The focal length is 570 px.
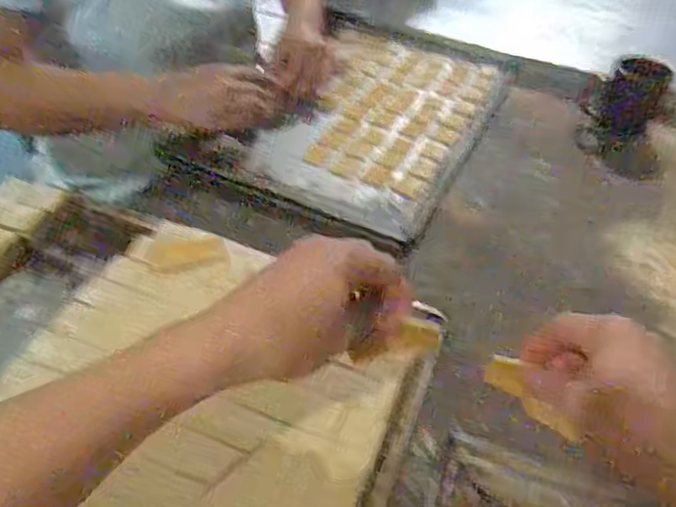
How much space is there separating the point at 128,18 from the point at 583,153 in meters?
0.605

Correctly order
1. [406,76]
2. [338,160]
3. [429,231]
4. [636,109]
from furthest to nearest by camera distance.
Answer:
[406,76], [636,109], [338,160], [429,231]

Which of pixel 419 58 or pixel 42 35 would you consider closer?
pixel 42 35

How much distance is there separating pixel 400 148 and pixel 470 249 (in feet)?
0.592

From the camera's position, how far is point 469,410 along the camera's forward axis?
44.2cm

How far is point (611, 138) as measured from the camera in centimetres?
74.7

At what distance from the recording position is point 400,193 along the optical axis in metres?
0.636

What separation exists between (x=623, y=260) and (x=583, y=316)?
9.7 centimetres

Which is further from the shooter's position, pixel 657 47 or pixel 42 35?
pixel 657 47

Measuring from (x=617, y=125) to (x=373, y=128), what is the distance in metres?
0.331

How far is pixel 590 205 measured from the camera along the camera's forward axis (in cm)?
64.8

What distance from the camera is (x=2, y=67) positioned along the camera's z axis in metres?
0.662

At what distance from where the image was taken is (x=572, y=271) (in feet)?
1.845

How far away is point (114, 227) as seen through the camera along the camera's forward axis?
0.533 m

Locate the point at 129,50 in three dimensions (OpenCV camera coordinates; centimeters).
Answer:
(-26.9, -26.3, 73.9)

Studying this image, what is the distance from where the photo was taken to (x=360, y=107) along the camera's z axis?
756 mm

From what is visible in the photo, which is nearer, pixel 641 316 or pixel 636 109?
pixel 641 316

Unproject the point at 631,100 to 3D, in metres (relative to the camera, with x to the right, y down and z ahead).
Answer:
(0.390, -0.204, 0.743)

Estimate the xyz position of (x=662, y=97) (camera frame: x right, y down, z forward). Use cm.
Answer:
(43.1, -20.6, 73.9)

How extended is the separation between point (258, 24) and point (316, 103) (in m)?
0.221

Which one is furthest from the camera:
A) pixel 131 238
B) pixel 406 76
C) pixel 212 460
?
pixel 406 76

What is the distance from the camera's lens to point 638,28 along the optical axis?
120.1cm
